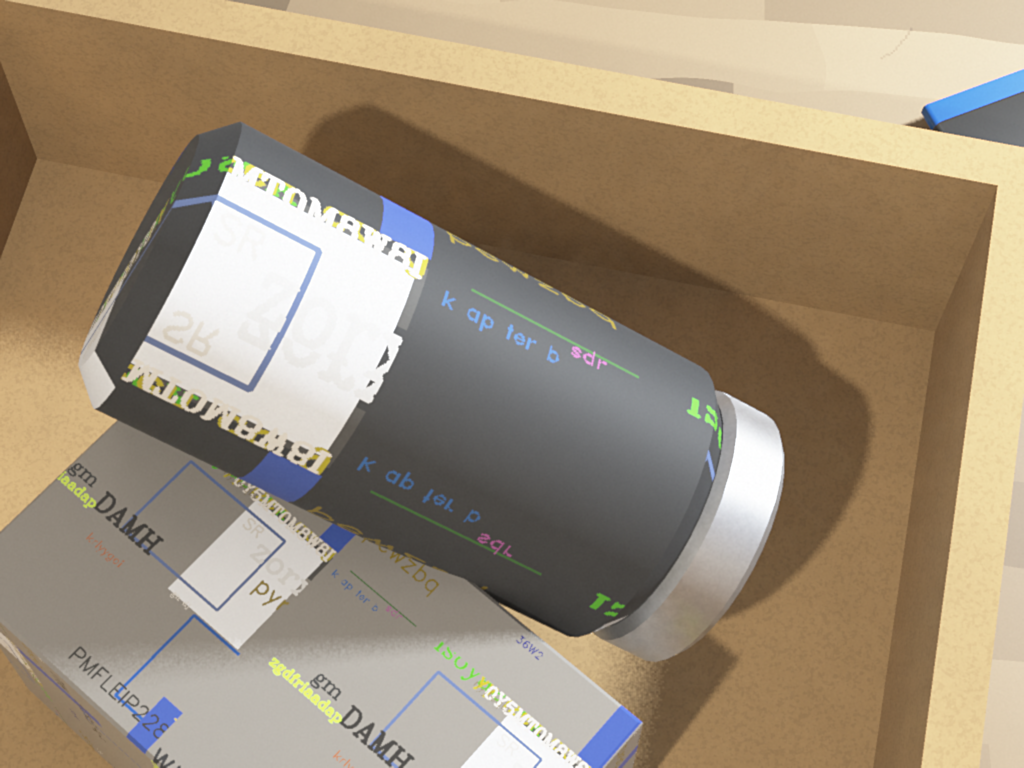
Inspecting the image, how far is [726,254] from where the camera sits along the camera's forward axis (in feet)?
1.67

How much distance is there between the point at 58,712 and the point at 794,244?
20.5 cm

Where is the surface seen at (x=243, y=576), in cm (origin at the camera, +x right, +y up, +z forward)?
(-5.4, -3.8, 41.1)

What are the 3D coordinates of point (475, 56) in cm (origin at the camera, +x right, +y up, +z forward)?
(-0.8, 7.5, 47.1)

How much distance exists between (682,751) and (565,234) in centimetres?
13.3

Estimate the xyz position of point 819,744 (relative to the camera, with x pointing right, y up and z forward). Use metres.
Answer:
(0.071, -0.083, 0.476)

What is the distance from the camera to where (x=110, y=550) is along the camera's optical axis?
16.26 inches

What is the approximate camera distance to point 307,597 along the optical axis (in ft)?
1.34

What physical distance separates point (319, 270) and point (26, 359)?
0.534 feet

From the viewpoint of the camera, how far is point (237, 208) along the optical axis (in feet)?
1.24

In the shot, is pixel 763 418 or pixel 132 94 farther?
pixel 132 94

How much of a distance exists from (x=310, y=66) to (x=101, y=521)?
0.12 metres

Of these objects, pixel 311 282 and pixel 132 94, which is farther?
pixel 132 94

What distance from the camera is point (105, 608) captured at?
0.41m

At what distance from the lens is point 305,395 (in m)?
0.38

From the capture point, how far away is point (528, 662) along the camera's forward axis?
1.325 ft

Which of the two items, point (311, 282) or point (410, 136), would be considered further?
point (410, 136)

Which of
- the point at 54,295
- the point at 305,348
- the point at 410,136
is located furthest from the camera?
the point at 54,295

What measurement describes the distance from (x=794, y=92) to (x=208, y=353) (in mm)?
236

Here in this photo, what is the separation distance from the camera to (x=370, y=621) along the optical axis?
407 millimetres

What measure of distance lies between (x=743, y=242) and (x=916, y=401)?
6.0 cm

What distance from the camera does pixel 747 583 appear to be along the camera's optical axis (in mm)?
493

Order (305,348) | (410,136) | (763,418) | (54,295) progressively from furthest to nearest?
(54,295)
(410,136)
(763,418)
(305,348)
